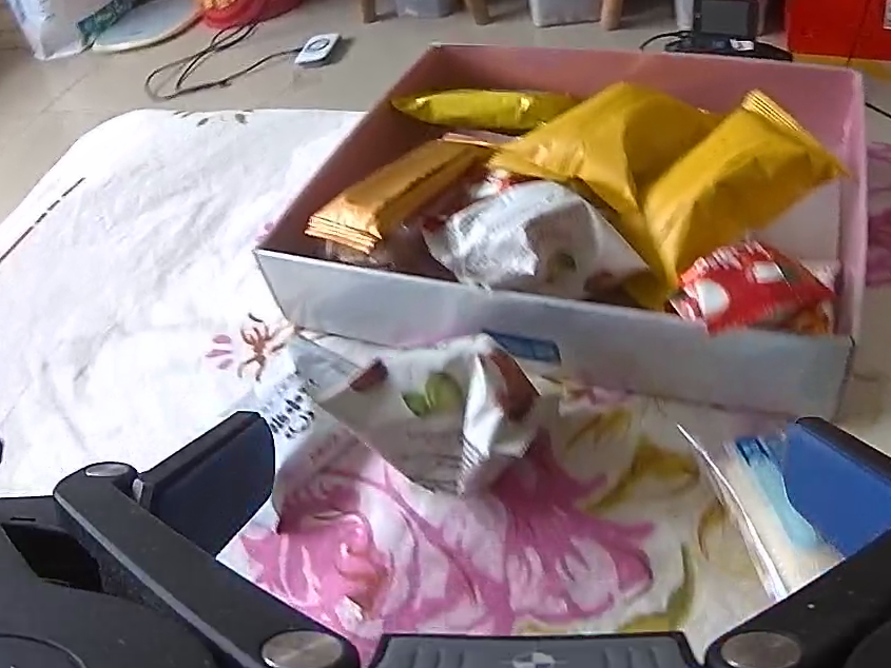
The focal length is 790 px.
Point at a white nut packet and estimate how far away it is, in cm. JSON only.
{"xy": [536, 238], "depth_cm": 30.6}
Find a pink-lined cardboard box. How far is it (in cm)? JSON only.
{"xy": [600, 344], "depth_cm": 28.6}
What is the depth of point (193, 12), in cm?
153.0
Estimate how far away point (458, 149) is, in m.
0.377
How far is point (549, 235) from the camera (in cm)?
30.9
